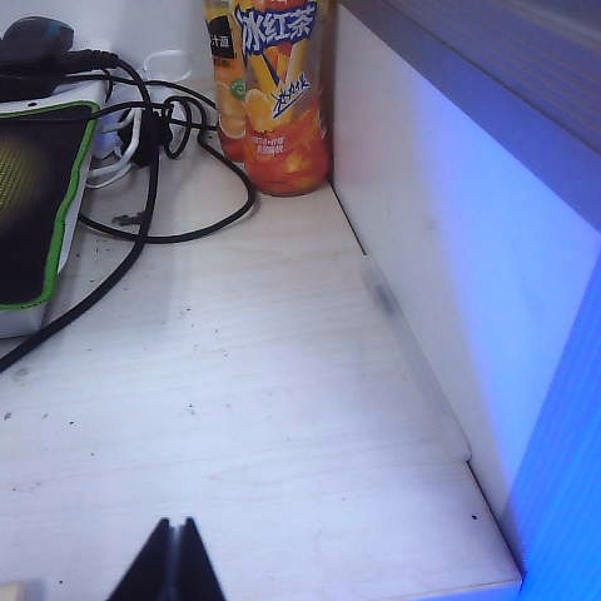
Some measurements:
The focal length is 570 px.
| hand lateral shift for the bottle seen at <287, 150> | right: 4.5 centimeters |
| the bottle seen at <287, 150> distance along gripper axis | 35.7 centimeters |
